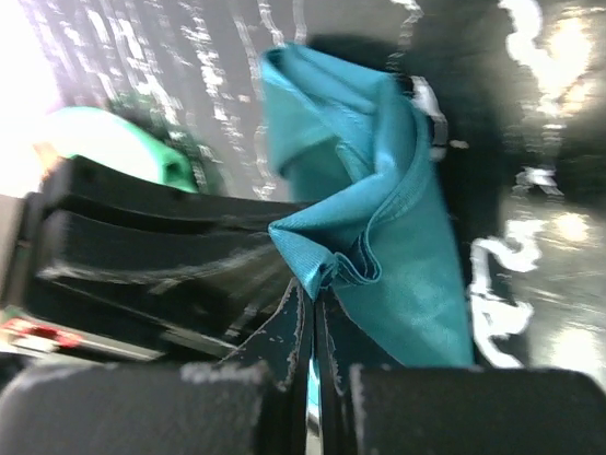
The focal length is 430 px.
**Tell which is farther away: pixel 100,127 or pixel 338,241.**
Pixel 100,127.

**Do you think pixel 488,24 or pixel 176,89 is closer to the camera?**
Pixel 488,24.

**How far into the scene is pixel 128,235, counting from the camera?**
144 mm.

